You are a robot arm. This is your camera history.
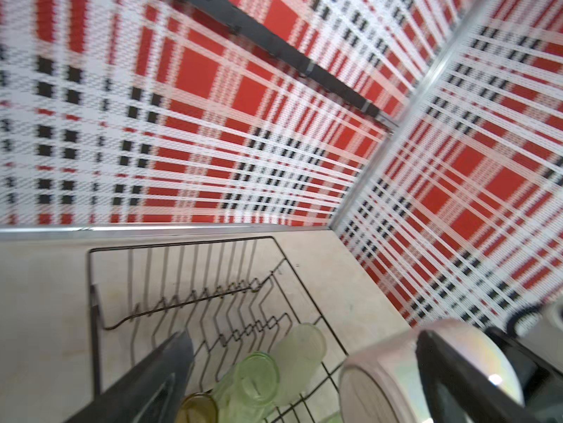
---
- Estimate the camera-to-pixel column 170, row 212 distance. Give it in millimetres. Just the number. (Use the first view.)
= 652
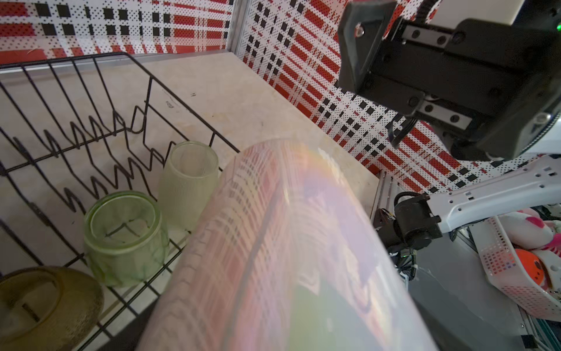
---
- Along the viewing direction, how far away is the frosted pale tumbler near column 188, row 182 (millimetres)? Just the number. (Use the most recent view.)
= 230
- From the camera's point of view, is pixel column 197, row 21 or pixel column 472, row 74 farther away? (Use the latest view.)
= pixel column 197, row 21
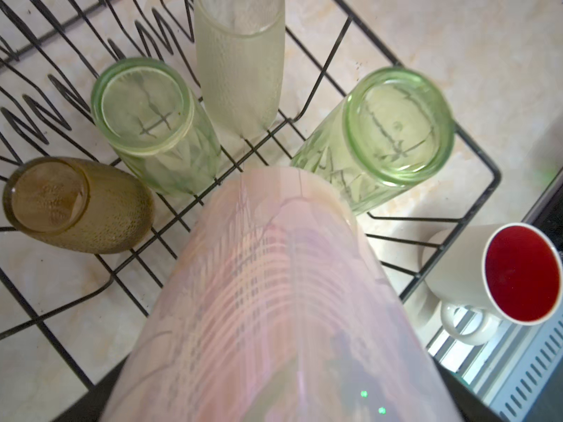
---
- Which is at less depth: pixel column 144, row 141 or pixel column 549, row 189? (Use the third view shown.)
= pixel column 144, row 141
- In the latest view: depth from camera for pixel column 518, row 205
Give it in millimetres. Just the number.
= 321
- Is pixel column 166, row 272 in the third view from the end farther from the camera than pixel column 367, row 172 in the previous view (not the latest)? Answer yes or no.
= No
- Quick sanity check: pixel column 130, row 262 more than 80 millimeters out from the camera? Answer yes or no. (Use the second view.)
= Yes
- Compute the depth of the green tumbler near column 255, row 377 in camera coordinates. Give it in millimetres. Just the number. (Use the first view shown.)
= 321
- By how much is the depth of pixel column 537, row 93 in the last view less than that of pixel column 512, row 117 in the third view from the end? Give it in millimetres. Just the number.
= 242
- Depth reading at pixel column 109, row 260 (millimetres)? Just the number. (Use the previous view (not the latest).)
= 187
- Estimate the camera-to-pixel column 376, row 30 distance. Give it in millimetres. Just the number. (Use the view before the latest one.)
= 151
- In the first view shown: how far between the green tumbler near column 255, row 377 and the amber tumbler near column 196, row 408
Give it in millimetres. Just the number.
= 74
